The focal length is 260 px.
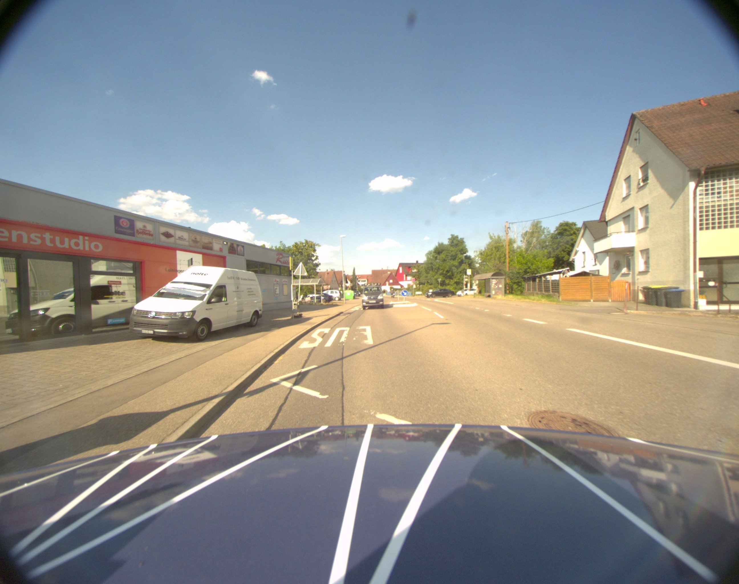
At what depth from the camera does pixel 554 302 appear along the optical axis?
694 inches

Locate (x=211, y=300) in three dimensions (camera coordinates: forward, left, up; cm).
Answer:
(920, 565, -21)

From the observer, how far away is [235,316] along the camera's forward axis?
31.9 feet

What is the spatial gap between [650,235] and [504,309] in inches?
392

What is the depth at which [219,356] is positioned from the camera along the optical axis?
666 cm

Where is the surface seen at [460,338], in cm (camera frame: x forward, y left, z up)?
(795, -274, -134)

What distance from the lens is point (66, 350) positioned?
22.6 ft

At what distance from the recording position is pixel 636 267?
56.3ft

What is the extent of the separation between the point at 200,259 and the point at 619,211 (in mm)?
27502

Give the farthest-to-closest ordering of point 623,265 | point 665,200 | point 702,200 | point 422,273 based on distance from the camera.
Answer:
point 422,273, point 623,265, point 665,200, point 702,200

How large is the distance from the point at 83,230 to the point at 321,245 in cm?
4559

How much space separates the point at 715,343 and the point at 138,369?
1317cm

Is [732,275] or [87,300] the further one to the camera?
[732,275]

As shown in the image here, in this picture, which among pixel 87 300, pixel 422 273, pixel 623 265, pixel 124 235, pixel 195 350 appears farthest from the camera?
pixel 422 273

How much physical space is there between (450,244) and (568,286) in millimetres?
35893

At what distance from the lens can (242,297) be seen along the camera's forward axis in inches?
410

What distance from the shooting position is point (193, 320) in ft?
25.1

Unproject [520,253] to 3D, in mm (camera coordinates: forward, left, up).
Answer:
(39277, -22692, 6318)

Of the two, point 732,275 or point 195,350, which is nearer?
point 195,350

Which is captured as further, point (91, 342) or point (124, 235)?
point (124, 235)

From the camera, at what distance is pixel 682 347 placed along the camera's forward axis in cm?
590

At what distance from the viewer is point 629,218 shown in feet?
59.8

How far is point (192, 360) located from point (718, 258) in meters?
22.4
